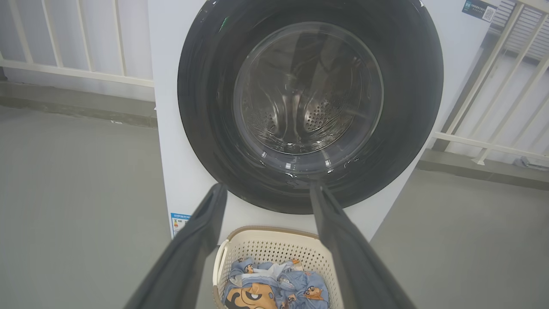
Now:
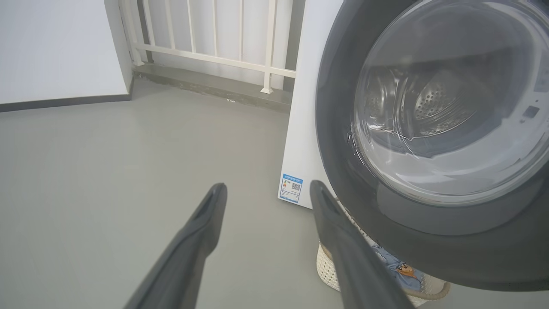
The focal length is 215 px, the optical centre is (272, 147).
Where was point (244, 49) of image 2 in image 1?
[127, 62]
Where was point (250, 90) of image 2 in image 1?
[141, 109]
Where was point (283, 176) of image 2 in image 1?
[171, 215]
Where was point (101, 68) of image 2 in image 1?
out of view
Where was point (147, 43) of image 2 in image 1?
out of view
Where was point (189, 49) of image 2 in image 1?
[53, 63]
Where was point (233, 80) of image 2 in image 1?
[118, 98]
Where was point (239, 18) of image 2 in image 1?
[115, 26]
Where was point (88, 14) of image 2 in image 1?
out of view
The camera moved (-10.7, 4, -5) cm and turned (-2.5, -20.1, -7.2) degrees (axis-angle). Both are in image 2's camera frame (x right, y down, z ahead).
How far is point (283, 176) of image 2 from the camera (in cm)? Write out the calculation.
Match in image 1: (171, 215)
Lens distortion: small
With the camera's turn undone = (171, 215) rotated by (2.5, 20.1, 7.2) degrees = (247, 192)
Disparity in x = 247 - 283 = -36 px
Pixels from centre = 247 - 272 = -25 px
Depth = (focal length * move right - pixels from centre * move ahead) / disparity = (215 * (-10.7) - (-25) * (-5)) / (-36) = (-2300.5 - 125) / (-36) = -2425.5 / (-36) = 67.4 cm
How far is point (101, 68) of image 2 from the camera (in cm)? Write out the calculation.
Match in image 1: out of view, so can't triangulate
Estimated depth: about 114.0 cm
